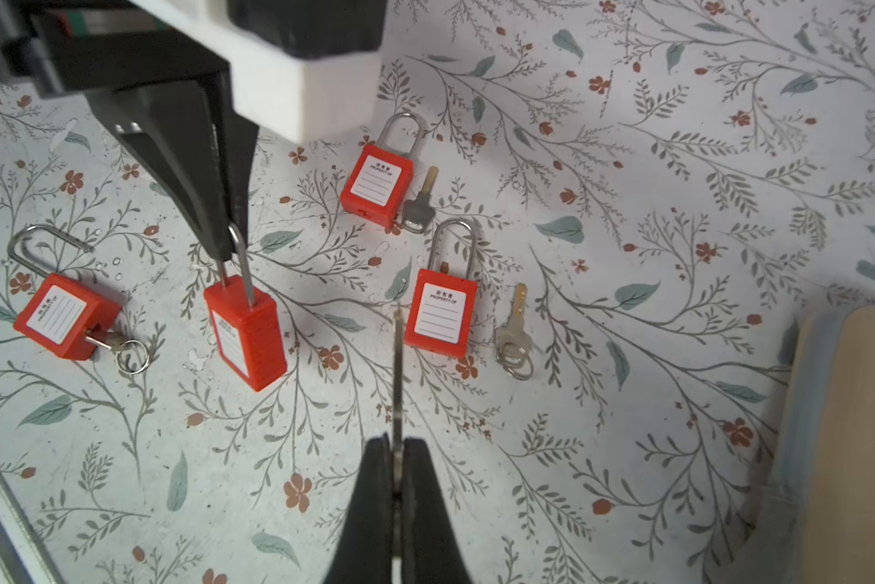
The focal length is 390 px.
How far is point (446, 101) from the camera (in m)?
0.318
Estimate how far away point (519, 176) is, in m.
0.294
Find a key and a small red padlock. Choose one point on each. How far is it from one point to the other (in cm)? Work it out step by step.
Key: pixel (416, 209), depth ≈ 28.5 cm
Small red padlock: pixel (381, 178), depth ≈ 27.5 cm
Difference across the image ≈ 3.2 cm
Depth difference = 28.5 − 27.5 = 1.0 cm
Total distance = √(difference across the image² + depth difference²) = √(3.2² + 1.0²) = 3.4 cm
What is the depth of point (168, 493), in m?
0.235
